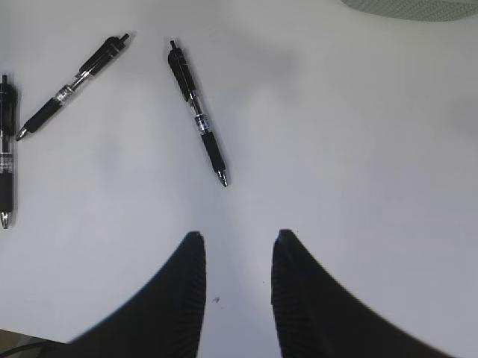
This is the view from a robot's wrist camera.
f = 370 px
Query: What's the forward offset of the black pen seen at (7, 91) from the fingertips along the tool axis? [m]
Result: 0.256 m.
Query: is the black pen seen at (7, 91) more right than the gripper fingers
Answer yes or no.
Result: No.
